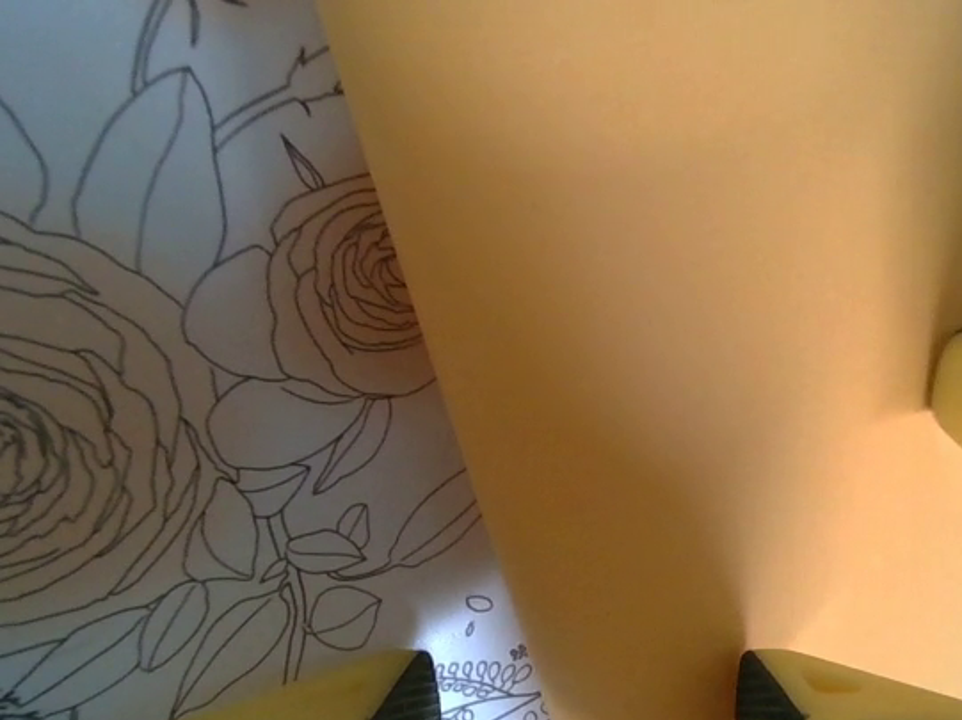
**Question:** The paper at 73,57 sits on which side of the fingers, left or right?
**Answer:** left

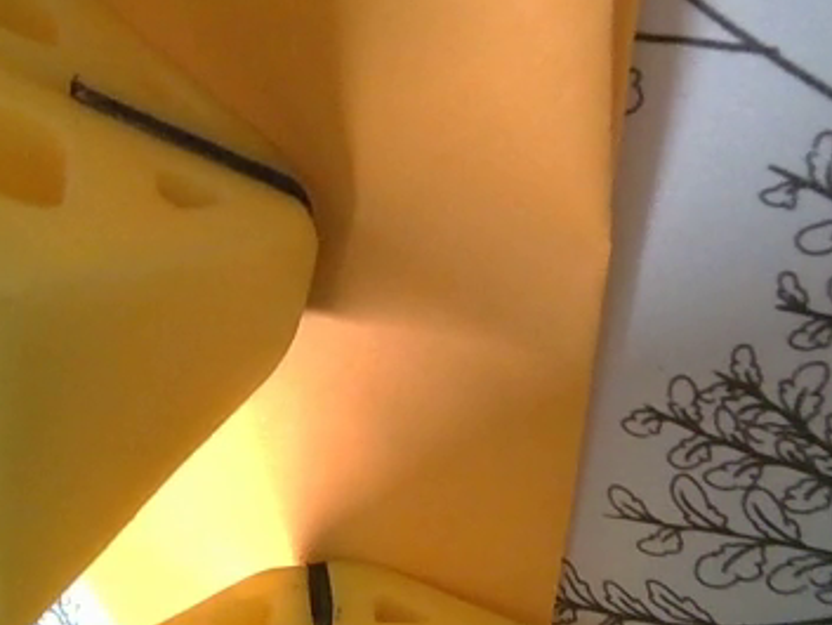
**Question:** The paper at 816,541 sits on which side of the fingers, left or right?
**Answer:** right

